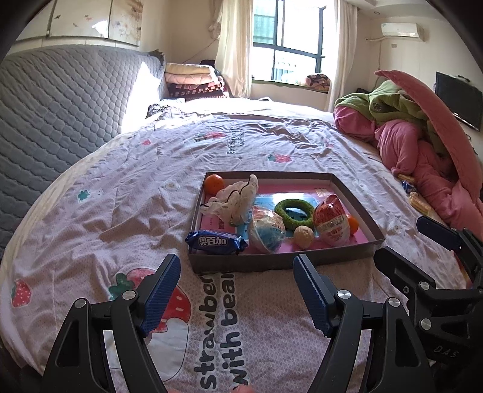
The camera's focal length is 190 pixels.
If a tool must reach the white cloth scrunchie located at (235, 198) from the side facing the red-and-white toy egg located at (330, 225), is that left or right, from the camera's view?
[A] left [B] right

B

Reading across the image the way English is read, which one comes earlier, the red-and-white toy egg located at (330, 225) or the blue biscuit packet located at (216, 241)?
[A] the blue biscuit packet [B] the red-and-white toy egg

A

